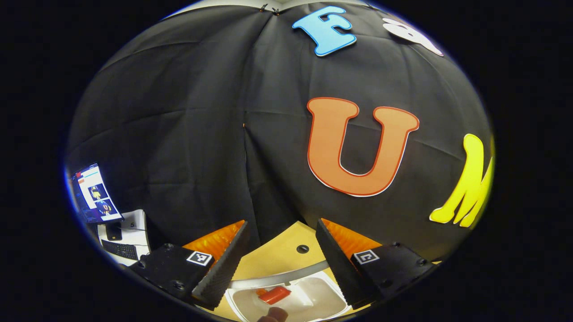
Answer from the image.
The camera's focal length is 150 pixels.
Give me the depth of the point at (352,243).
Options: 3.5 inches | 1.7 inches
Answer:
3.5 inches
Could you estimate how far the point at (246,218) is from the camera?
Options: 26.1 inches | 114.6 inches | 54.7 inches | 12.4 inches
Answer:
26.1 inches
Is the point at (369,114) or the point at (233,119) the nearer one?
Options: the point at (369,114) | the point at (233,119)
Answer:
the point at (369,114)
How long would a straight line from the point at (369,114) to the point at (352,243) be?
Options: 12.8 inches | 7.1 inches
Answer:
12.8 inches
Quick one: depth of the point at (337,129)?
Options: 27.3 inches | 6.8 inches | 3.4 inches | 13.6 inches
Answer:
13.6 inches
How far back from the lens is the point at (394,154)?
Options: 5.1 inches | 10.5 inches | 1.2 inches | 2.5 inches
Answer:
10.5 inches
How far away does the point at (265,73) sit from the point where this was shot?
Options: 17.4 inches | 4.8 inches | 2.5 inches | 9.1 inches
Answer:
17.4 inches
